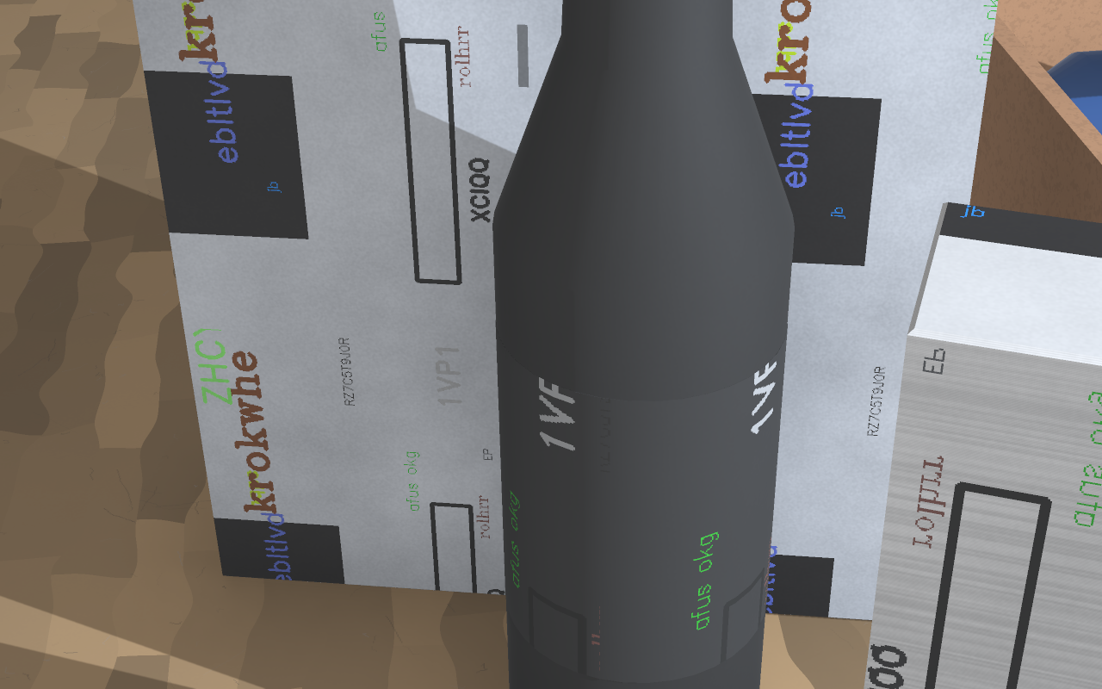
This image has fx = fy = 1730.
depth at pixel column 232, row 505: 17.7 inches
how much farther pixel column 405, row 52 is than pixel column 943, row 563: 4.7 inches
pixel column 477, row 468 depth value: 17.1 inches
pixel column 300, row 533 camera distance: 17.8 inches
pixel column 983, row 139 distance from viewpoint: 18.6 inches
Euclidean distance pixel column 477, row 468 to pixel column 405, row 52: 4.5 inches
